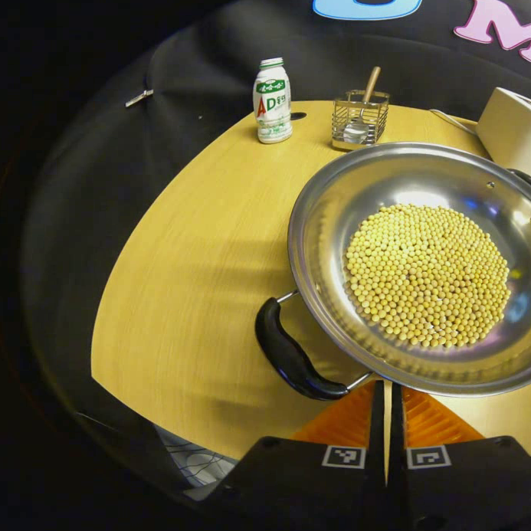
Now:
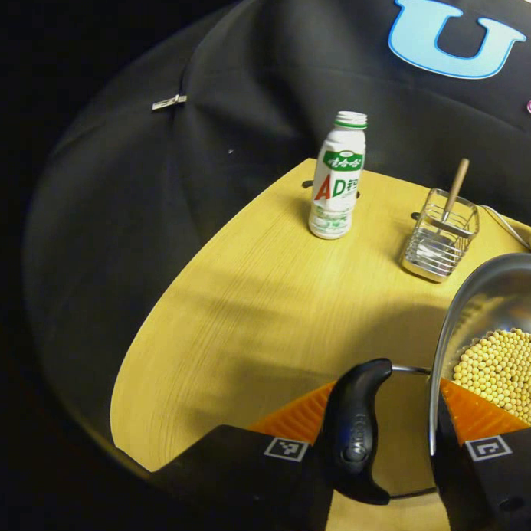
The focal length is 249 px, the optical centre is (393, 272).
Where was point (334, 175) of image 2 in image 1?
[265, 96]
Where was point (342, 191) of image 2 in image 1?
[274, 105]
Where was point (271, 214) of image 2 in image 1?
[230, 141]
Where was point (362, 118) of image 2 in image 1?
[281, 58]
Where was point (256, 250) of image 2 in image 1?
[218, 163]
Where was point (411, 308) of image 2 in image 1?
hidden
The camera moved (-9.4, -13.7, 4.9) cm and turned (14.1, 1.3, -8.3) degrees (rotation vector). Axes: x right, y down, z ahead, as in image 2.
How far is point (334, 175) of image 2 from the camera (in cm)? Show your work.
Same point in image 1: (265, 96)
Lens distortion: too large to triangulate
Depth ≈ 26.7 cm
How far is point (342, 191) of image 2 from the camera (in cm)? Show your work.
Same point in image 1: (274, 105)
Lens distortion: too large to triangulate
Depth ≈ 29.0 cm
